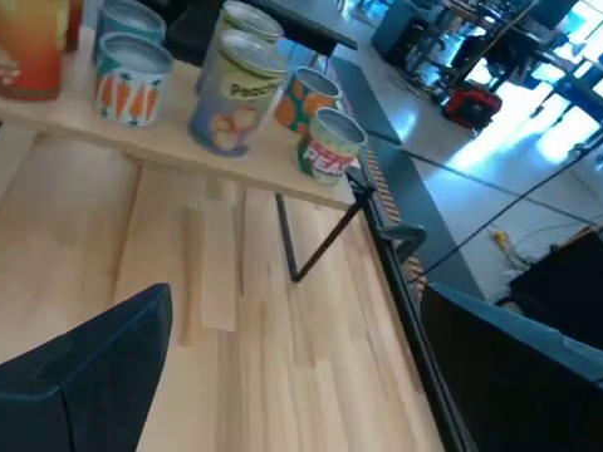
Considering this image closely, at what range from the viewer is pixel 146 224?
19.34 inches

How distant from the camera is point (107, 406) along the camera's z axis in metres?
0.07

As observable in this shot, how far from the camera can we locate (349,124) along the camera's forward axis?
1.519ft

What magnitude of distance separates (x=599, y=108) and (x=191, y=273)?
5.31 metres

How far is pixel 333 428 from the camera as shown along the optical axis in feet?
1.41

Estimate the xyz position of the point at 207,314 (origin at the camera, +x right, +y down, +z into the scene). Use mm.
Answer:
(-105, 99, 447)

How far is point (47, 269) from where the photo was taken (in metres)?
0.39

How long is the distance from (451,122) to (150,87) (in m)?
4.49

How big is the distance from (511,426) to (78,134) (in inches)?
14.29

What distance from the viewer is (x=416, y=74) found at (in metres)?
4.66

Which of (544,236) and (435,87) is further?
(435,87)

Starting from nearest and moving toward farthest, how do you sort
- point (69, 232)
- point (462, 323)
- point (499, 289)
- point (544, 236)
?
1. point (462, 323)
2. point (69, 232)
3. point (499, 289)
4. point (544, 236)

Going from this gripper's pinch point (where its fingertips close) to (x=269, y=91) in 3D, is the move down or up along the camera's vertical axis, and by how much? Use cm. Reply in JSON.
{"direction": "up", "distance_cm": 14.3}

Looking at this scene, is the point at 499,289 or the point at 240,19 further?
the point at 499,289

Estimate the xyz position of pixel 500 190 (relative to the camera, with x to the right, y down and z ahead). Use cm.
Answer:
(171.9, -31.1, 369.2)

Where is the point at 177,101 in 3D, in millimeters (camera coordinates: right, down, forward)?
(-135, -136, 432)

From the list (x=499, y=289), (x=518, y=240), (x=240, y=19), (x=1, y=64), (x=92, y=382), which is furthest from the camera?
(x=518, y=240)

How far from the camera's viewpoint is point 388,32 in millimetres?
4780

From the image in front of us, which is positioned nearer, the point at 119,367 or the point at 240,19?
the point at 119,367

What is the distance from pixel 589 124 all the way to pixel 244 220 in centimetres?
536.8

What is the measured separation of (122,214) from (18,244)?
120 mm

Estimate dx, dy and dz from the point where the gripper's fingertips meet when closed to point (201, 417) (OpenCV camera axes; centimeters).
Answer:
(-9.4, 15.9, 26.0)

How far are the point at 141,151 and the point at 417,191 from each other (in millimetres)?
2736

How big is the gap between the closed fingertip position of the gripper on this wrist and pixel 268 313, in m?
0.39

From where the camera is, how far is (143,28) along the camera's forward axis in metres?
0.39

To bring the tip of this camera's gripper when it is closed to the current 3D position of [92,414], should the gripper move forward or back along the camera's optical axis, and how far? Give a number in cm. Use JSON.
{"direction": "back", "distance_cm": 4.6}

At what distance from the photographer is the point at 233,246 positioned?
53.7 centimetres
